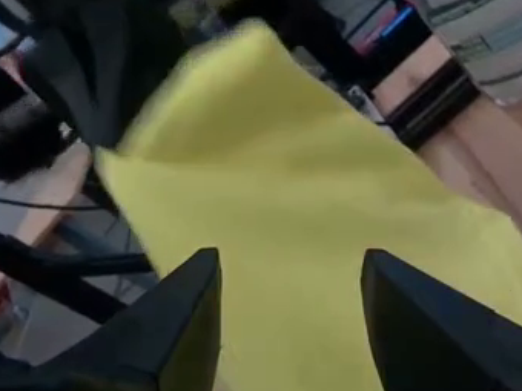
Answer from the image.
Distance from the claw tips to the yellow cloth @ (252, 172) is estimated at 77 millimetres.
